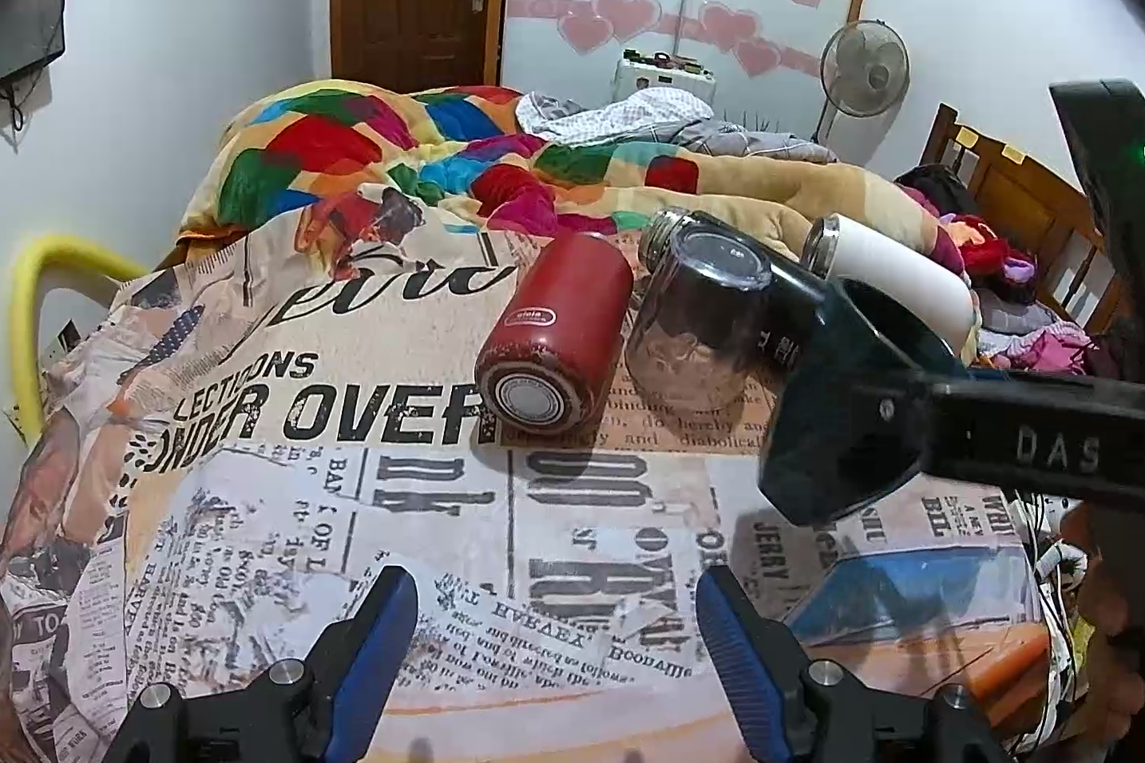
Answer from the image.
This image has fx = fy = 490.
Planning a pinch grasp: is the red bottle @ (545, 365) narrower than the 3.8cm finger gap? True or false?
False.
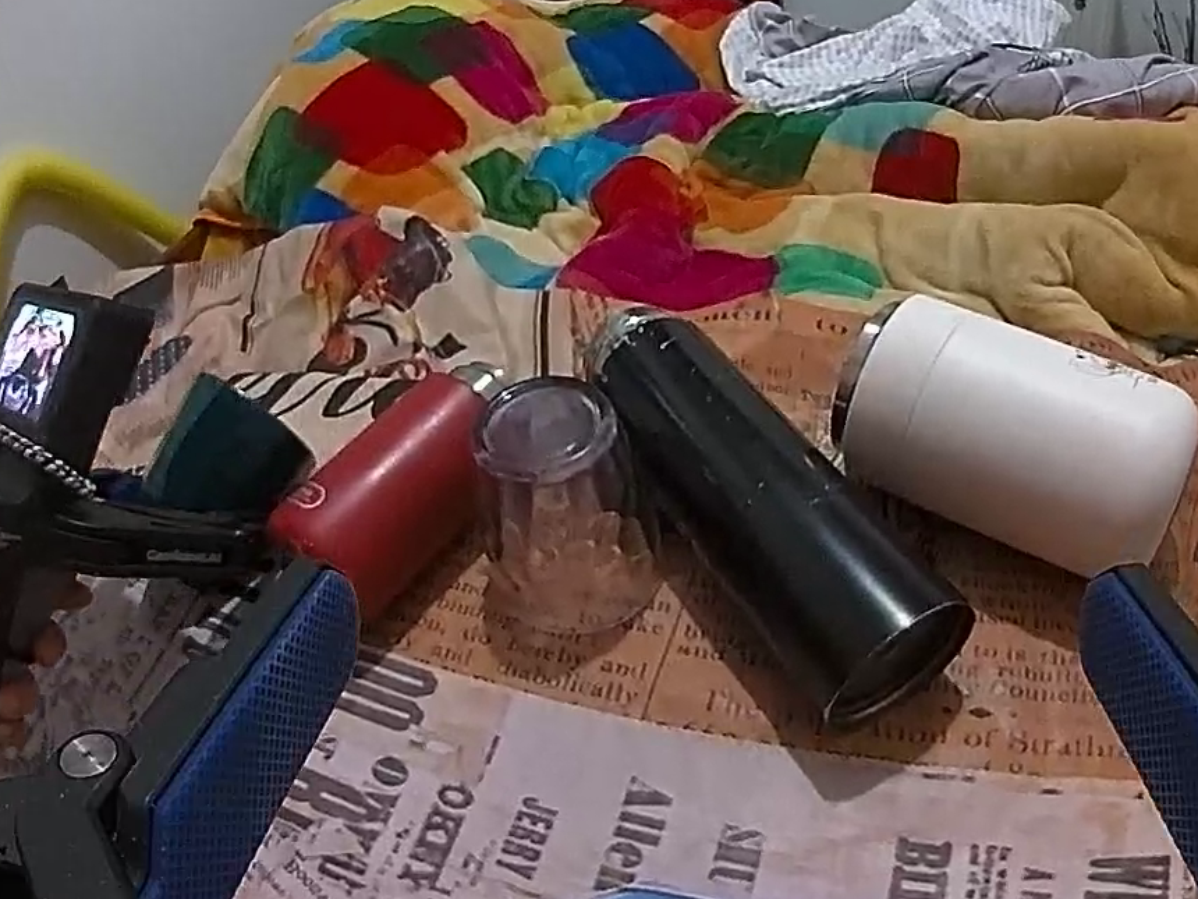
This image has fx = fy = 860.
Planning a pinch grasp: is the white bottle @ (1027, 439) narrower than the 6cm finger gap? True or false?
False.
